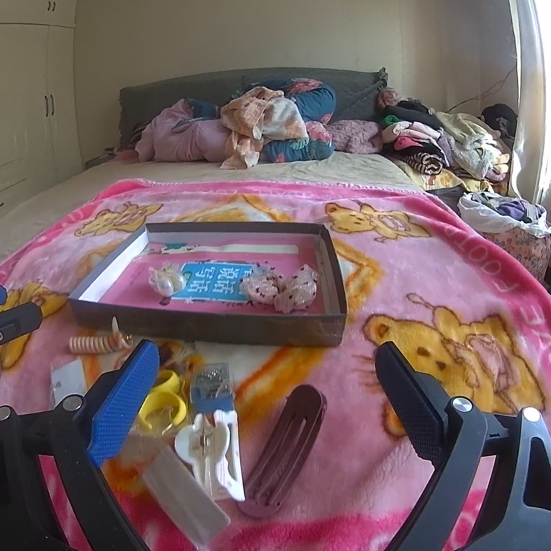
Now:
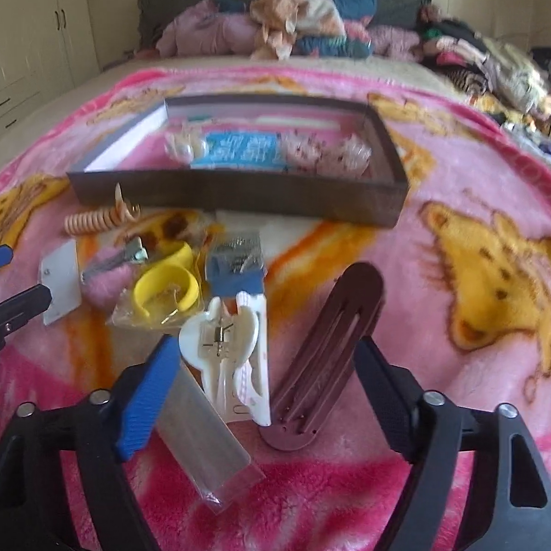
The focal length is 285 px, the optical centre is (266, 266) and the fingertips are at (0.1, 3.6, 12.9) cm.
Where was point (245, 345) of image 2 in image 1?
[221, 447]
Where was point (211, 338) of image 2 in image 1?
[197, 442]
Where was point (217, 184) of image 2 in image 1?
[194, 322]
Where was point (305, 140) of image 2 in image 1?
[264, 278]
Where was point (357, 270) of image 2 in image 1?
[301, 391]
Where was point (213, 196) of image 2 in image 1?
[191, 331]
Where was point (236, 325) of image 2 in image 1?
[214, 434]
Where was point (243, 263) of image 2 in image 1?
[217, 389]
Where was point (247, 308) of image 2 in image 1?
[221, 422]
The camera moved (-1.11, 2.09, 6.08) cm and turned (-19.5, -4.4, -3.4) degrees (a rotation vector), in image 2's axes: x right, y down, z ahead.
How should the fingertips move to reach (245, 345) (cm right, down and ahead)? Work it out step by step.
Match in image 1: (221, 447)
Lens distortion: too large to triangulate
Depth ≈ 11.7 cm
Right of the camera = (x − centre x) × depth ÷ focal length = (245 − 266) × 11.7 ÷ 285 = -0.9 cm
Down from the camera = (y − centre y) × depth ÷ focal length = (345 − 266) × 11.7 ÷ 285 = 3.2 cm
From the fingertips = (right, down, depth) − fingertips = (-0.9, 3.2, 11.7) − (0.1, 3.6, 12.9) = (-1.0, -0.4, -1.2) cm
Between the fingers? yes
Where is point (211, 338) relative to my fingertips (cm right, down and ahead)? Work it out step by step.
Match in image 1: (197, 442)
Lens distortion: too large to triangulate
Depth ≈ 12.6 cm
Right of the camera = (x − centre x) × depth ÷ focal length = (211 − 266) × 12.6 ÷ 285 = -2.4 cm
Down from the camera = (y − centre y) × depth ÷ focal length = (338 − 266) × 12.6 ÷ 285 = 3.2 cm
From the fingertips = (right, down, depth) − fingertips = (-2.4, 3.2, 12.6) − (0.1, 3.6, 12.9) = (-2.5, -0.4, -0.3) cm
Between the fingers? maybe
